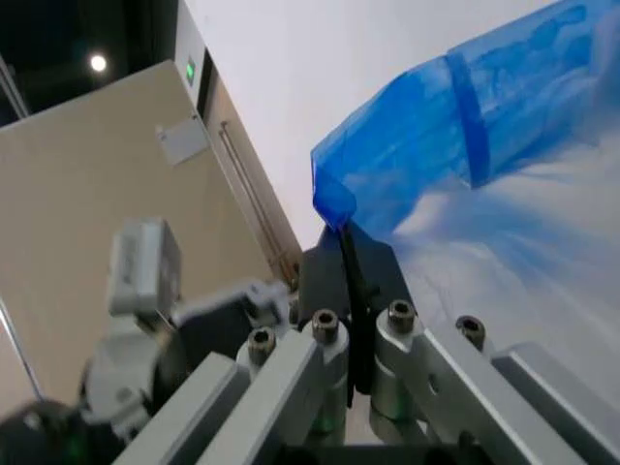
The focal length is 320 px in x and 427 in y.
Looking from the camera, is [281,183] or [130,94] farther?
[130,94]

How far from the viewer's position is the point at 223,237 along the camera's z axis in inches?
76.56

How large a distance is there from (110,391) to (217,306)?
51mm

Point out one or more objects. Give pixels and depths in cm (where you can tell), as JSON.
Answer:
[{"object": "white wall", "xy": [321, 67], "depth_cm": 56.1}, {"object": "garbage bag", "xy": [455, 146]}, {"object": "tan panel", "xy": [97, 183], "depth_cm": 174.8}]

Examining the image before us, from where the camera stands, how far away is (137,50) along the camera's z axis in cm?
361.5

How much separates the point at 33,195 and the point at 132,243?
79.45 inches

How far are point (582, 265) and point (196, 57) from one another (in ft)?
10.783

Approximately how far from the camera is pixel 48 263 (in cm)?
162.3

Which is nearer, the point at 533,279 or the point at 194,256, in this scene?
the point at 533,279

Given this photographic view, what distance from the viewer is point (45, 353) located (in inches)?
62.36

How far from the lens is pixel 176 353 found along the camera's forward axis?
139 millimetres

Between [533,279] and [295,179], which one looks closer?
[533,279]

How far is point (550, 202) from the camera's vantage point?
35.3 cm

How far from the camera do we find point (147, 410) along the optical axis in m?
0.133

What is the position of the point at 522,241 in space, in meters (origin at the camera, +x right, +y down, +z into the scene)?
(0.274, 0.009, 0.391)

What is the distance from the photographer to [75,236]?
5.488 feet

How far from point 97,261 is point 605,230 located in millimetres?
1994

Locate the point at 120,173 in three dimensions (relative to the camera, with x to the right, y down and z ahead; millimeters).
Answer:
(-1070, -252, 1796)
